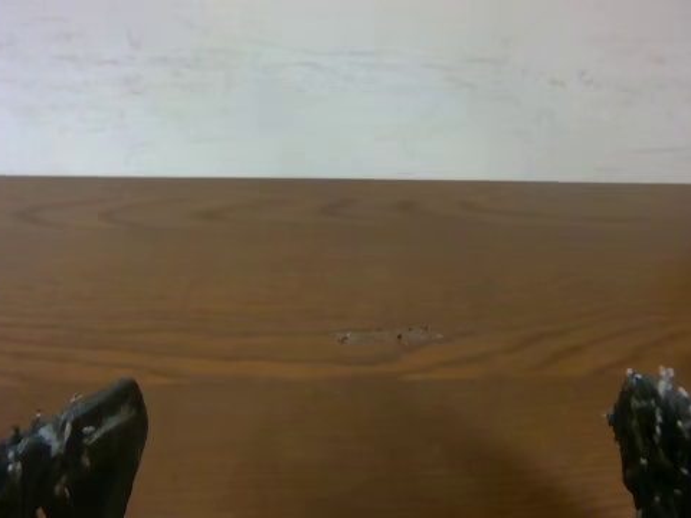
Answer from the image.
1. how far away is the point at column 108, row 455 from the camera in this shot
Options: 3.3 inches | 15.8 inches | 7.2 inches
3.3 inches
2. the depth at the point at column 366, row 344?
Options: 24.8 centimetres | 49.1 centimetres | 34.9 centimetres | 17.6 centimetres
34.9 centimetres
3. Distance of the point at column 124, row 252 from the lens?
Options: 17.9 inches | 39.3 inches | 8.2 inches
17.9 inches
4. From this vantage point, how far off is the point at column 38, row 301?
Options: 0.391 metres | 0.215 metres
0.391 metres
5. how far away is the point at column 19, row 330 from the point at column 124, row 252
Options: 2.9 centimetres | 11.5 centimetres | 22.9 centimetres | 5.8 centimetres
11.5 centimetres
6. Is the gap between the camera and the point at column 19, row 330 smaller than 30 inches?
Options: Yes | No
Yes
